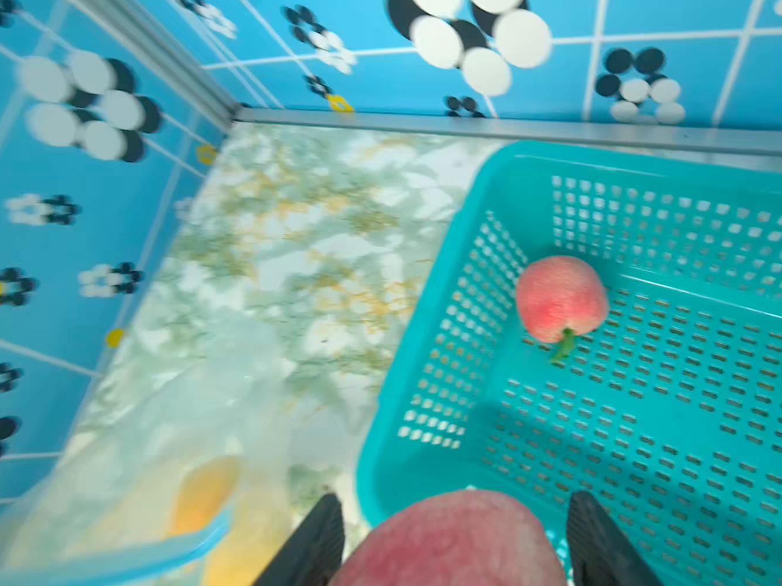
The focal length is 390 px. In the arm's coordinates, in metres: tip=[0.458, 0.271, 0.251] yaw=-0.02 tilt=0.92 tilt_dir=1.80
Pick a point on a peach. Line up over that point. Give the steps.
Peach: at (449, 567)
Where the gripper would land: (445, 516)
Offset right in the picture ≈ 0.011 m
Offset up in the picture ≈ -0.005 m
Picture right, in the arm's axes = (cos(yaw), sin(yaw)) = (cos(-0.02), sin(-0.02)) = (1.000, -0.020)
Picture up, in the arm's axes = (-sin(yaw), cos(yaw)) = (0.020, 1.000)
Move = offset right * picture right + offset up * picture up = 0.011 * (1.000, -0.020) + (-0.005) * (0.020, 1.000) = (0.011, -0.005) m
Target = tip + move = (0.458, 0.271) + (0.011, -0.005) = (0.469, 0.266) m
Distance to move = sqrt(0.011^2 + (-0.005)^2) = 0.012 m
Lined up to begin with (within 0.02 m)? 0.012 < 0.02, so yes
